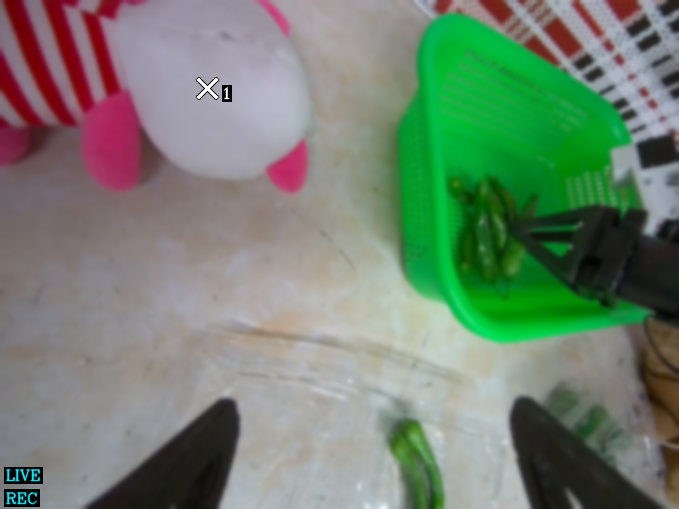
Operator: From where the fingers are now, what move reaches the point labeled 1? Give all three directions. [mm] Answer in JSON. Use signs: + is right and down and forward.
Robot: {"right_mm": -93, "down_mm": -92, "forward_mm": 119}
